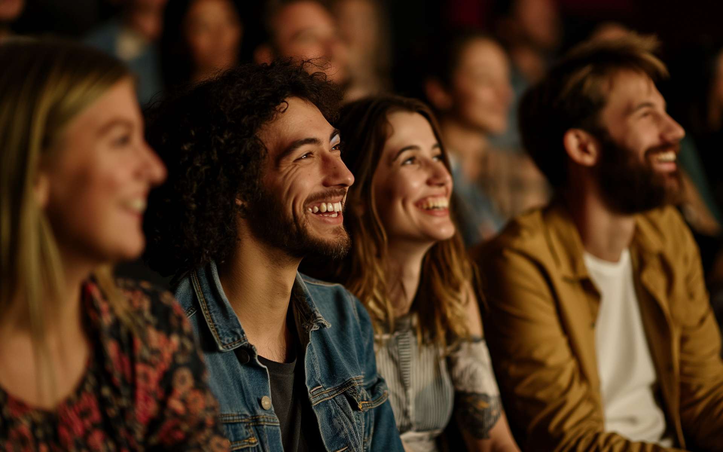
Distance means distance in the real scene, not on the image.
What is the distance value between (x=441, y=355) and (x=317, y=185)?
0.60m

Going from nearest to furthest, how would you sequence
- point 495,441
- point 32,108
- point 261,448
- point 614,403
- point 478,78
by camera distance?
point 32,108 → point 261,448 → point 495,441 → point 614,403 → point 478,78

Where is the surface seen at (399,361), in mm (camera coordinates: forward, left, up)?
(1692, -90, -321)

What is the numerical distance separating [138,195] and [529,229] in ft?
4.31

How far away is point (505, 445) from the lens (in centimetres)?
166

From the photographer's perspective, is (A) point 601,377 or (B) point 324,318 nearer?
(B) point 324,318

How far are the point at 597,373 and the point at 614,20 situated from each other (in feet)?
15.4

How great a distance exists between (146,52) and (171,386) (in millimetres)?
2631

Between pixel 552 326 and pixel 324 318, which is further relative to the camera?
pixel 552 326

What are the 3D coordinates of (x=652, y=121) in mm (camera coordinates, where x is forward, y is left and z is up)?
(2037, -831, 298)

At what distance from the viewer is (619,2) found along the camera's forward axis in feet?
19.6

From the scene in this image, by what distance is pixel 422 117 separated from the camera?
1804 millimetres

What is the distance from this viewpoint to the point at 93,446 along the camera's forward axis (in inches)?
36.8

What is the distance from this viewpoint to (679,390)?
205 centimetres

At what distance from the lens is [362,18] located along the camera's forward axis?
4.08 m

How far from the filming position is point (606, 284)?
207cm

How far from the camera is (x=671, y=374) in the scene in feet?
6.59

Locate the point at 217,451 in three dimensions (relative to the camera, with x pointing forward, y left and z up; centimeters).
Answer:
(102, 20, -32)

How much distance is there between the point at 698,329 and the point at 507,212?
5.09 feet

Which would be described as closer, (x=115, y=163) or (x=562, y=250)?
(x=115, y=163)

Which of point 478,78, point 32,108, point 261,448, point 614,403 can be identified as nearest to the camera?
point 32,108

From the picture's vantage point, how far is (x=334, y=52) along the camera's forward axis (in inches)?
120

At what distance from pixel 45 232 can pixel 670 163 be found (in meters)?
1.75
